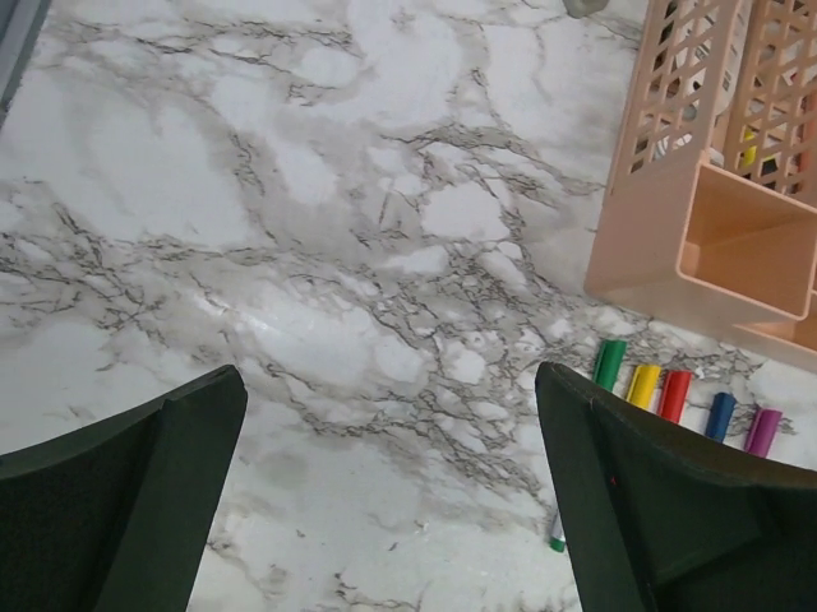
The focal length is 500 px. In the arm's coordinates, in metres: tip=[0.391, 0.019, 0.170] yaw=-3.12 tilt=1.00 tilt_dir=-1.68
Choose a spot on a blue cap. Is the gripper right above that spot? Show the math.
Blue cap: at (724, 402)
Where the gripper would land: (346, 373)
Offset right in the image ≈ 0.260 m
Offset up in the image ≈ -0.023 m
Image right, in the arm's axes = (cos(yaw), sin(yaw)) = (cos(-3.12), sin(-3.12)) = (-1.000, -0.022)
Image up, in the arm's axes = (-sin(yaw), cos(yaw)) = (0.022, -1.000)
Move = offset right * image right + offset up * image up = 0.260 * (-1.000, -0.022) + (-0.023) * (0.022, -1.000) = (-0.261, 0.017) m
Target = tip + move = (0.391, 0.019) + (-0.261, 0.017) = (0.130, 0.036) m
Length of the move = sqrt((-0.261)^2 + 0.017^2) = 0.262 m
Lined up (within 0.02 m)? 0.262 >= 0.02, so no
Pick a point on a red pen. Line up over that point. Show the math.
Red pen: at (677, 385)
Where the gripper would land: (346, 373)
Offset right in the image ≈ 0.221 m
Offset up in the image ≈ -0.011 m
Image right, in the arm's axes = (cos(yaw), sin(yaw)) = (cos(-3.12), sin(-3.12)) = (-1.000, -0.022)
Image up, in the arm's axes = (-sin(yaw), cos(yaw)) = (0.022, -1.000)
Move = offset right * image right + offset up * image up = 0.221 * (-1.000, -0.022) + (-0.011) * (0.022, -1.000) = (-0.221, 0.006) m
Target = tip + move = (0.391, 0.019) + (-0.221, 0.006) = (0.170, 0.025) m
Length of the move = sqrt((-0.221)^2 + 0.006^2) = 0.221 m
Lined up to begin with (within 0.02 m)? 0.221 >= 0.02, so no
